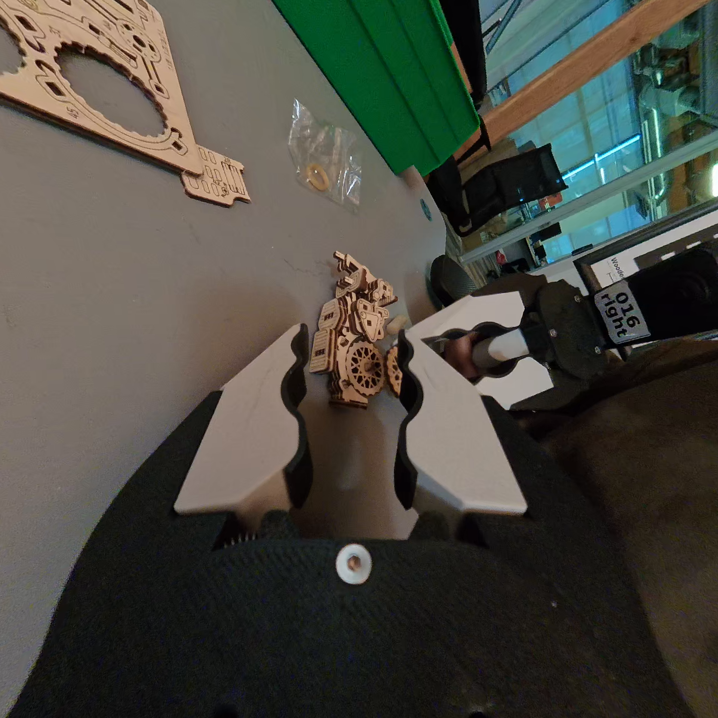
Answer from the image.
From the lens, the green bin at (388, 77) is about 0.28 m away.
Of the grey table at (116, 310) and the partly built wooden model at (349, 322), the one in front from the camera's view is the grey table.
Looking through the camera, pixel (206, 220) is about 0.14 m away.
Seen from the camera, pixel (711, 321) lies at a depth of 0.16 m.
In this image, the depth of pixel (453, 587) is roughly 0.05 m.
From the viewpoint of this photo, pixel (64, 469) is 0.08 m away.
The z-distance from the camera to pixel (416, 226) is 0.38 m.
From the lens, pixel (263, 325) is about 0.14 m away.
